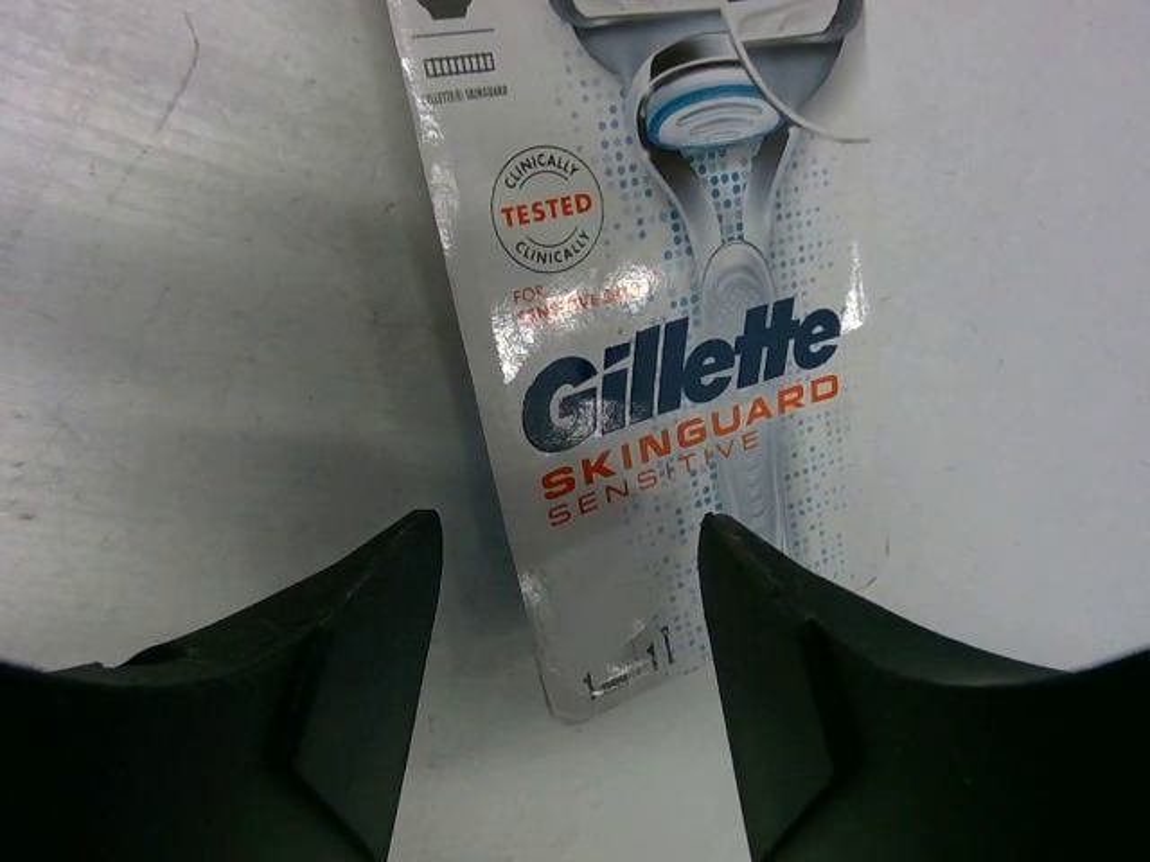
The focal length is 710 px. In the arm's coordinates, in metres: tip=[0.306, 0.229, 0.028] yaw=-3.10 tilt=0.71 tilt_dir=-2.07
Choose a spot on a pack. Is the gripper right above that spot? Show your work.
Pack: at (644, 166)
Spot straight below the gripper: (545, 506)
Offset right in the image ≈ 0.023 m
Offset up in the image ≈ 0.071 m
Image right, in the arm's axes = (cos(yaw), sin(yaw)) = (cos(-3.10), sin(-3.10)) = (-0.999, -0.042)
Image up, in the arm's axes = (-sin(yaw), cos(yaw)) = (0.042, -0.999)
Move = offset right × image right + offset up × image up = 0.023 × (-0.999, -0.042) + 0.071 × (0.042, -0.999) = (-0.020, -0.072) m
New position = tip + move = (0.306, 0.229) + (-0.020, -0.072) = (0.286, 0.157) m
Distance to move = √((-0.020)² + (-0.072)²) = 0.075 m
Lined up (within 0.02 m)? 0.075 ≥ 0.02, so no
